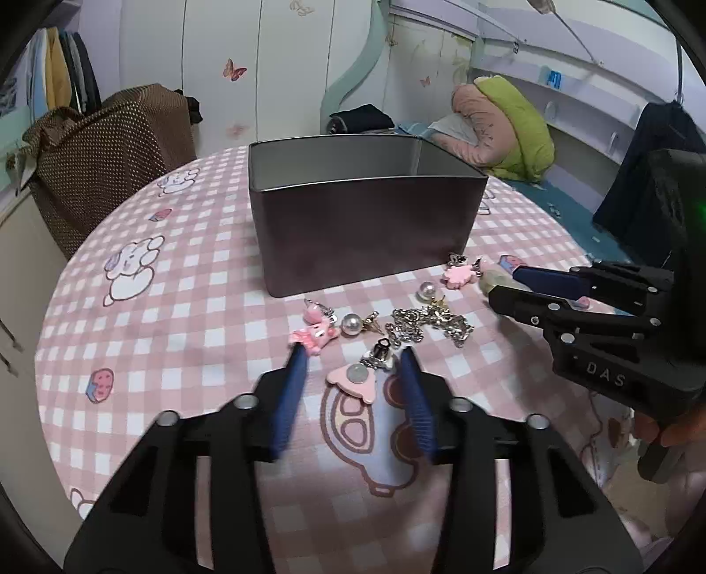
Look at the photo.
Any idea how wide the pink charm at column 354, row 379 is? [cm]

I'd estimate 2.0 centimeters.

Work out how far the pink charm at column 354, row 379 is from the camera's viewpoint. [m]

Estimated at 0.117 meters.

